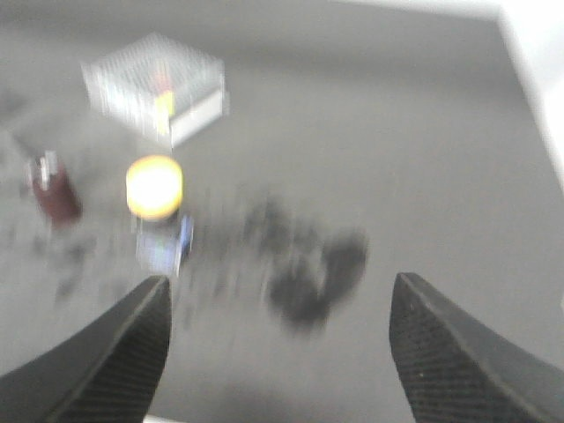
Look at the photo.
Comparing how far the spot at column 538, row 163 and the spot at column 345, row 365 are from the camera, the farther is the spot at column 538, row 163.
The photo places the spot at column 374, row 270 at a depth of 36.4 cm.
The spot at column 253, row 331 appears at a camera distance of 31.8 cm.
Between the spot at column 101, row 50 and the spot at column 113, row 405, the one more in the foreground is the spot at column 113, row 405.
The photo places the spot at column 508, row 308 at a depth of 34.7 cm.
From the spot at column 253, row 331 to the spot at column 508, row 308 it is 20.1 cm.
